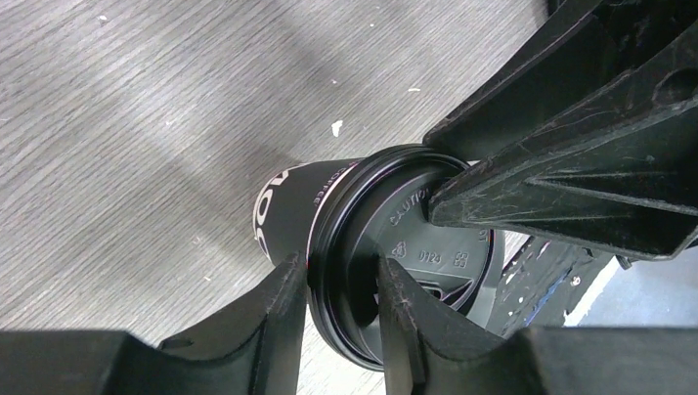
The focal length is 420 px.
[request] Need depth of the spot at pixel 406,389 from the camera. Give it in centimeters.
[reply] 7.6 cm
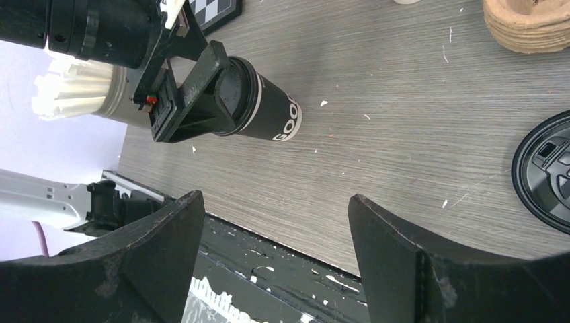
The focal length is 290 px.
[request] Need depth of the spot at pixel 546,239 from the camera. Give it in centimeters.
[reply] 22.5 cm
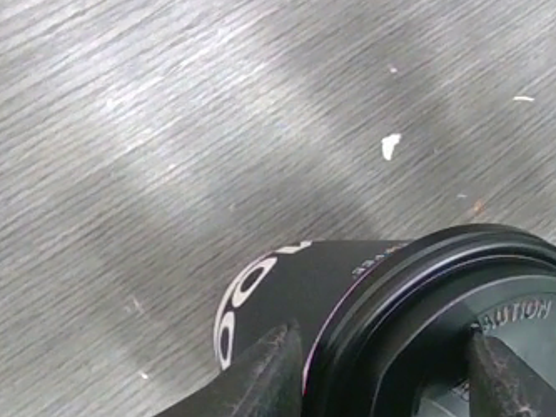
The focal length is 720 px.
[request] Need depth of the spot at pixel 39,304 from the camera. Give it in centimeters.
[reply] 22.5 cm
